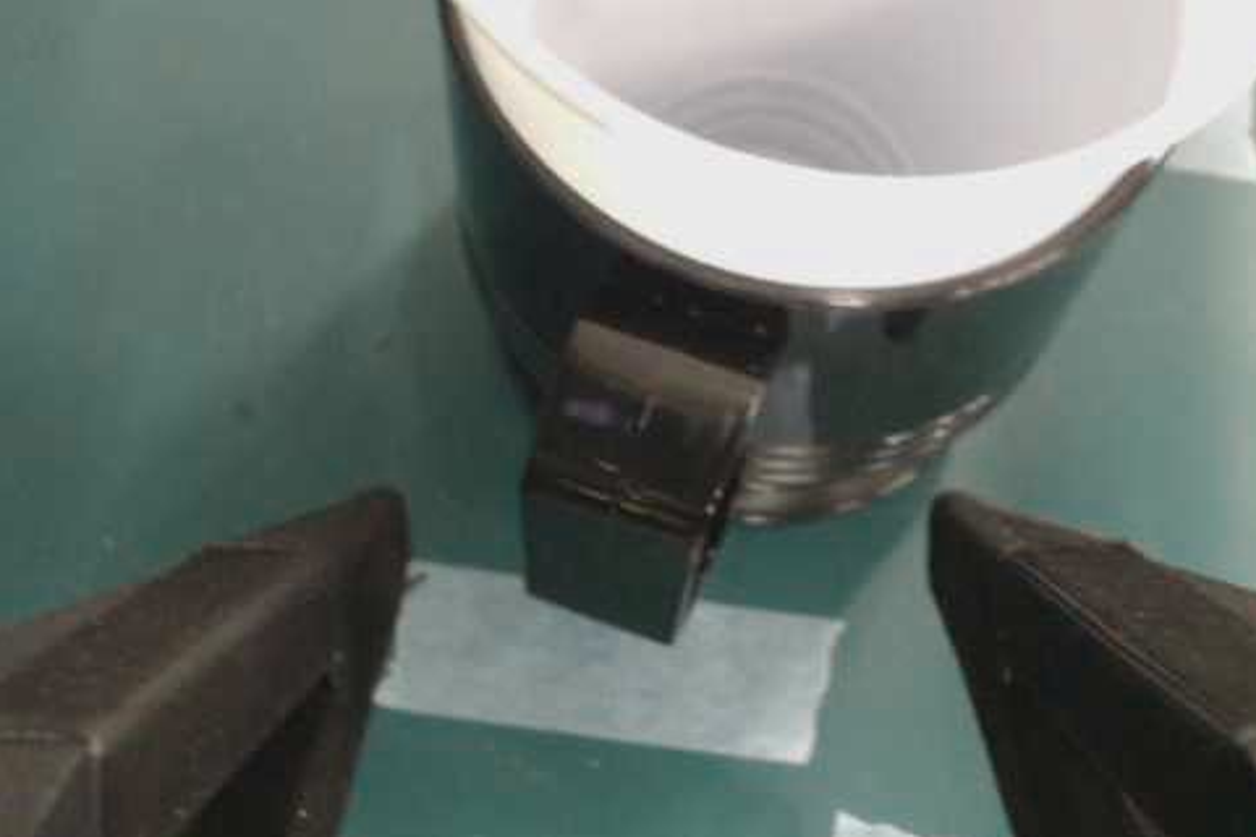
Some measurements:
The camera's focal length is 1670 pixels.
the handle camera distance - 0.13m
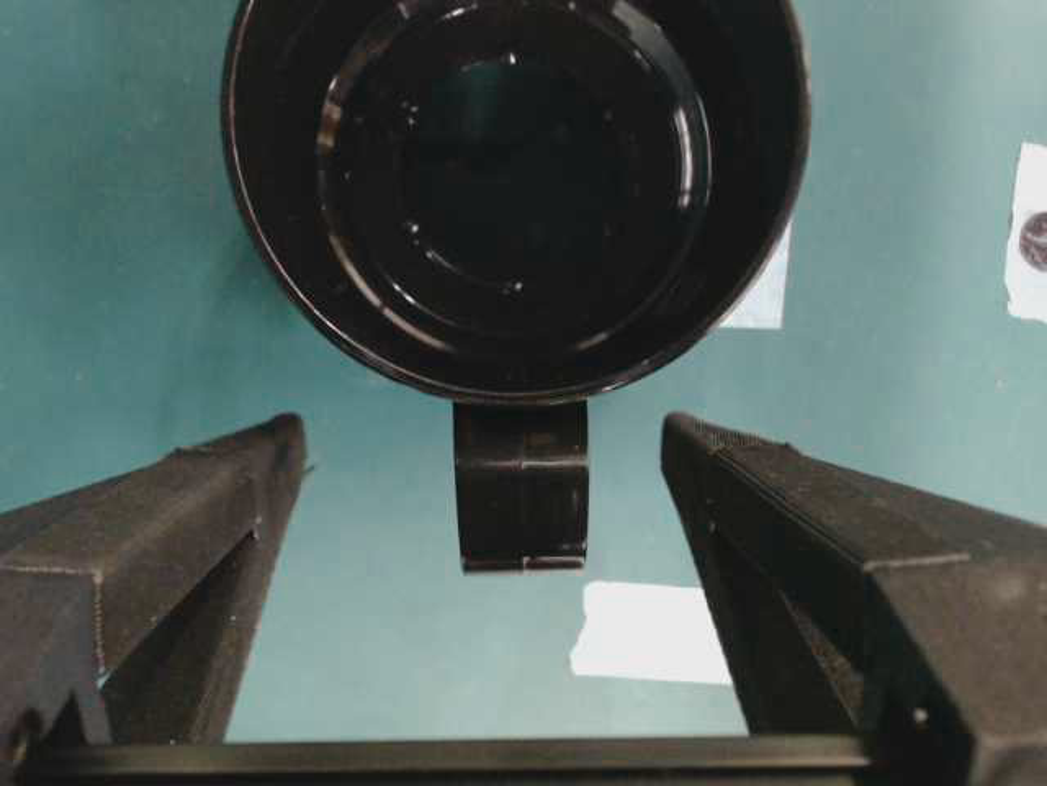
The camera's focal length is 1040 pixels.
the handle camera distance - 0.13m
